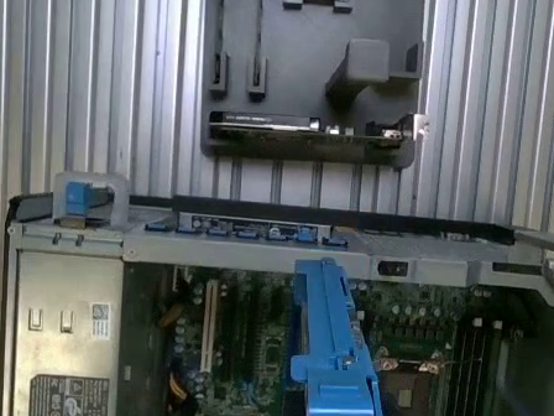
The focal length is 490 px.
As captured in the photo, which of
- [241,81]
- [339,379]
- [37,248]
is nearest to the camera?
[339,379]

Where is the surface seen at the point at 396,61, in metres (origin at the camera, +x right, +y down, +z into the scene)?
(0.114, -0.139, 0.459)

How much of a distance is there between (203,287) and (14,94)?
0.825 feet

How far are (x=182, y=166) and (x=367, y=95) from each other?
0.620ft

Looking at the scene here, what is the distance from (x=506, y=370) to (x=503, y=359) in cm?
1.1

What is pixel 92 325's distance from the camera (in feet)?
1.045

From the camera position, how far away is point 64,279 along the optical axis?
0.314 m

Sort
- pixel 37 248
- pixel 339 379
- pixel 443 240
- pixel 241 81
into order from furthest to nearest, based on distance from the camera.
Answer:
pixel 241 81 → pixel 443 240 → pixel 37 248 → pixel 339 379

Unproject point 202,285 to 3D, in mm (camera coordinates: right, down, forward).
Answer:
(-70, 73, 464)

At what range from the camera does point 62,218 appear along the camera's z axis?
12.41 inches

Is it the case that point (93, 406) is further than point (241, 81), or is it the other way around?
point (241, 81)

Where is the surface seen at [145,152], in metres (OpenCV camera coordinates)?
(-0.124, -0.052, 0.468)

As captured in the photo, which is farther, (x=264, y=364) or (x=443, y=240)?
(x=264, y=364)

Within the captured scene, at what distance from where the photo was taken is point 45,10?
0.459 metres

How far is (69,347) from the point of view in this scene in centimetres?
31.9

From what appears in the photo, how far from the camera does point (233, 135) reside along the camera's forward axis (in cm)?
41.8

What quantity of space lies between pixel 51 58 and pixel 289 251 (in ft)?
1.028

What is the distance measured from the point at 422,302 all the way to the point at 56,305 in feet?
1.075

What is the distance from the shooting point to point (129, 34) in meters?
0.461

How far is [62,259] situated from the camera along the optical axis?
31.2 centimetres

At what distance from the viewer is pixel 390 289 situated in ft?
1.550

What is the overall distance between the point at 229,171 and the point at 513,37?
308mm

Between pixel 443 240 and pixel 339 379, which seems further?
pixel 443 240
